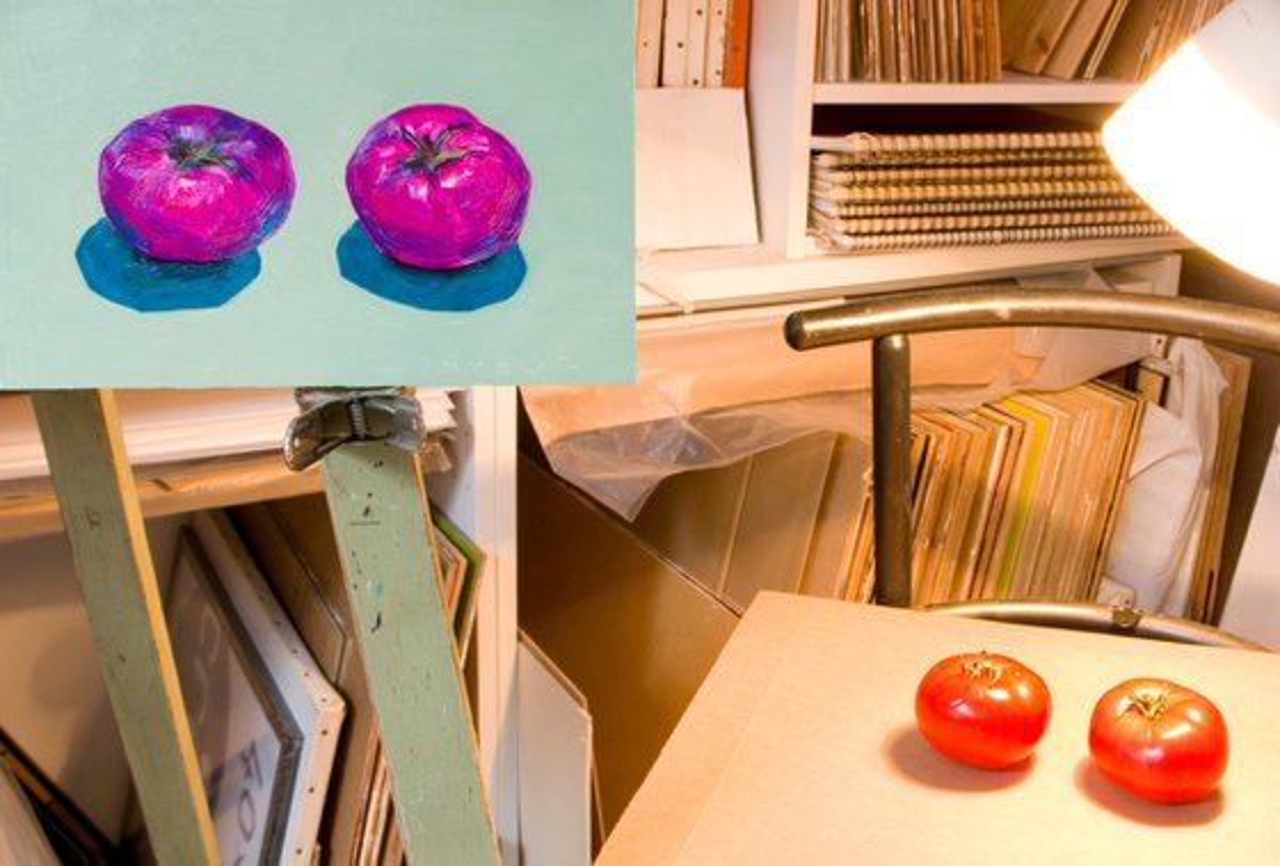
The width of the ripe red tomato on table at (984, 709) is 7.2 cm.
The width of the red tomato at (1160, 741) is 7.6 cm.
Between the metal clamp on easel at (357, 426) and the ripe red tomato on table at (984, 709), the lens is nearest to the metal clamp on easel.
